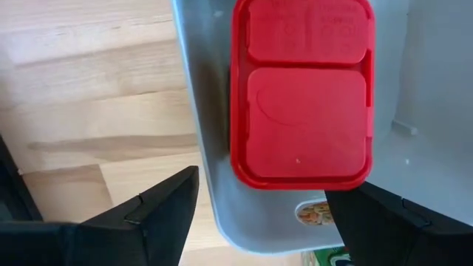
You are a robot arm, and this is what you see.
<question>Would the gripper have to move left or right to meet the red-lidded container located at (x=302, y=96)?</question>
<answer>right</answer>
